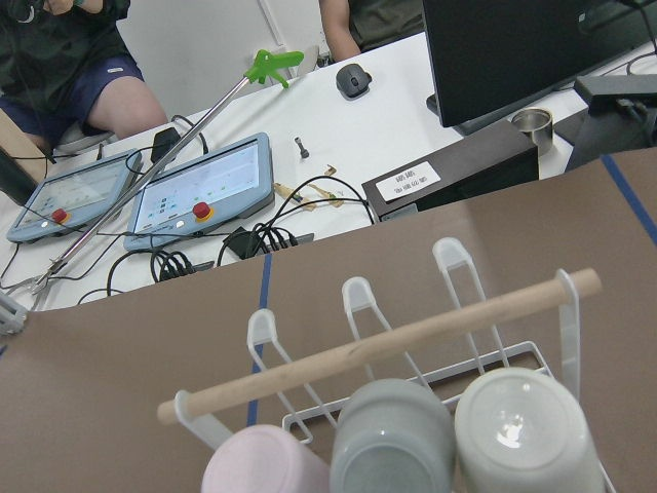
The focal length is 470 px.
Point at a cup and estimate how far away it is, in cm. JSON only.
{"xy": [524, 437], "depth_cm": 20.6}
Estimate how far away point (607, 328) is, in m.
0.392
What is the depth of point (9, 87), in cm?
141.1
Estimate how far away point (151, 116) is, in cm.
132.7
